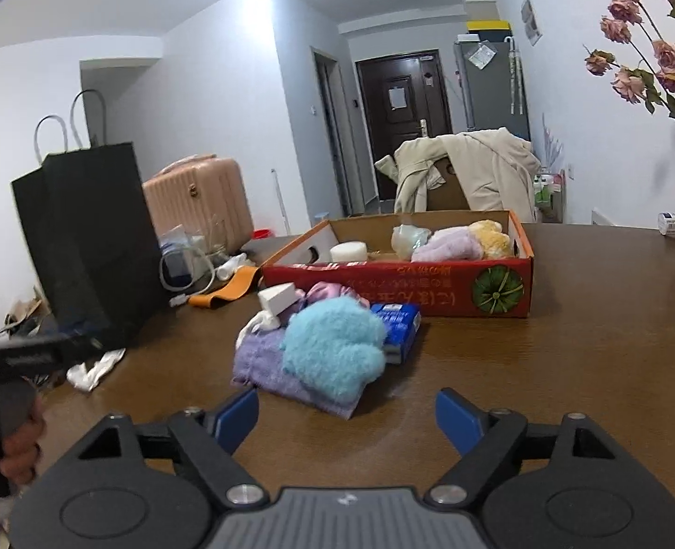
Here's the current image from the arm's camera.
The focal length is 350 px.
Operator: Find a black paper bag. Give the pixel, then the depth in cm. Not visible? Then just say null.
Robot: (x=87, y=241), 42.2 centimetres
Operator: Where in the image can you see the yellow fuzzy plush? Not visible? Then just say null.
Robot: (x=489, y=241)
